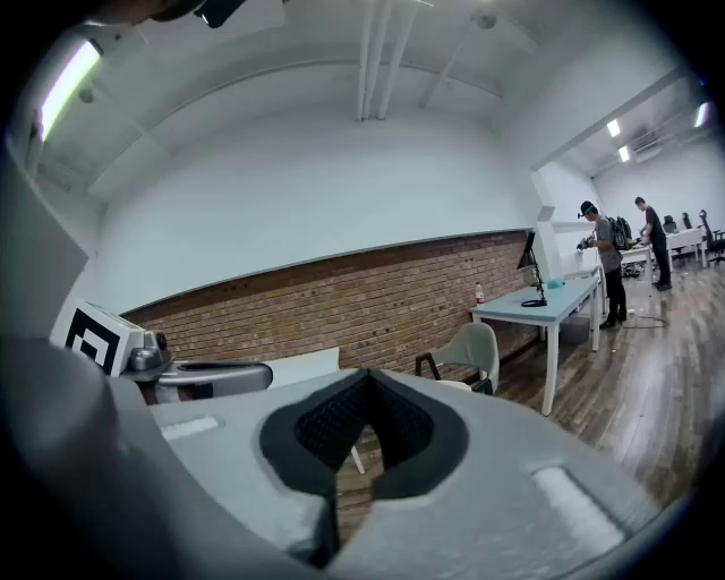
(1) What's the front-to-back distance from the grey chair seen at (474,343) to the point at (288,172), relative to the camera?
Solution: About 0.9 feet.
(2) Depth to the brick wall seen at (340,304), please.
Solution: Close to 4.3 feet.
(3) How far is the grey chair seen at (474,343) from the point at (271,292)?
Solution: It's about 4.8 feet.
